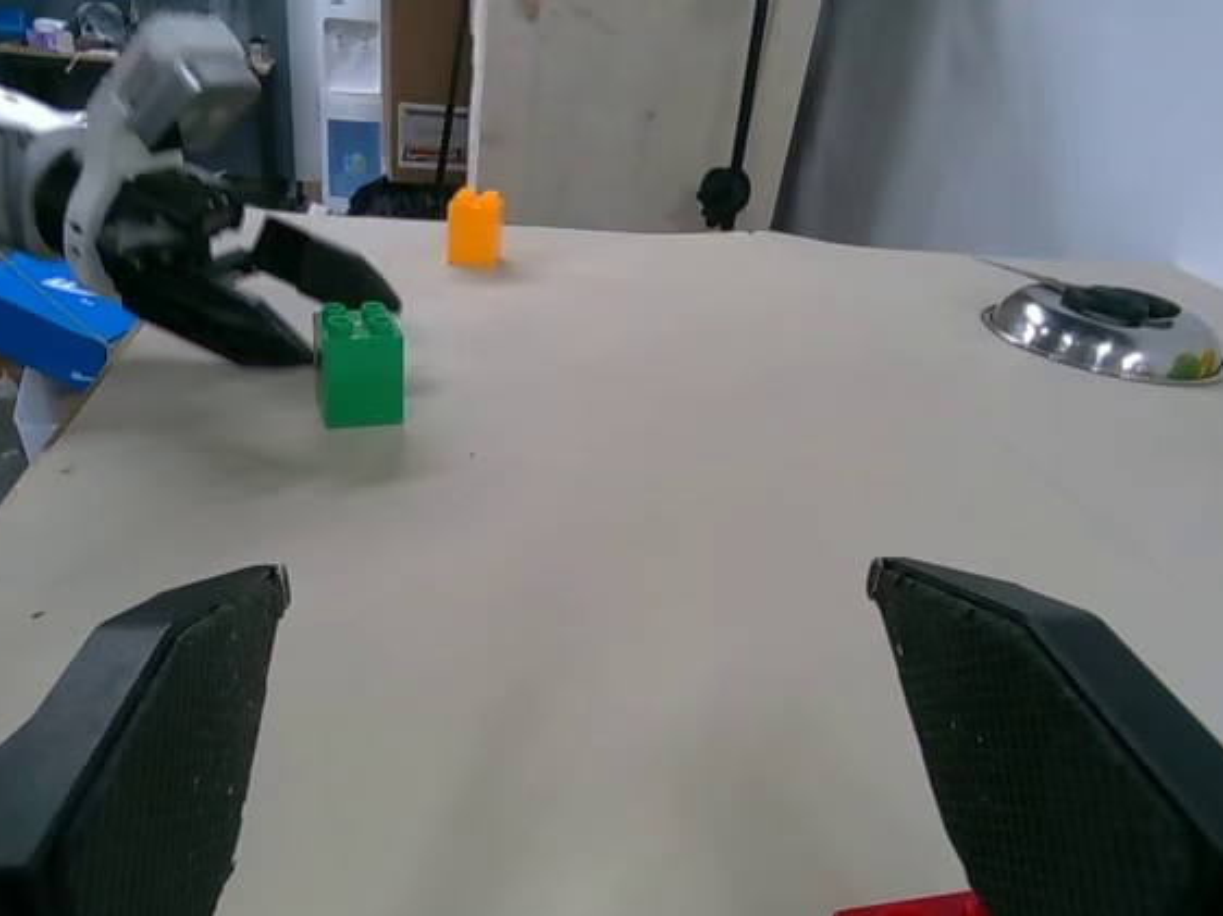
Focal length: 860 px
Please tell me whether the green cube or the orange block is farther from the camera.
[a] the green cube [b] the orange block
b
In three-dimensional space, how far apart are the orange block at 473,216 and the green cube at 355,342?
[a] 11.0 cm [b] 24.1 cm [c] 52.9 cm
b
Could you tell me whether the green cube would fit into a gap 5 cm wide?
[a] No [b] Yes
b
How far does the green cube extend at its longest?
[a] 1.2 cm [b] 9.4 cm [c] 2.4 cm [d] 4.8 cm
d
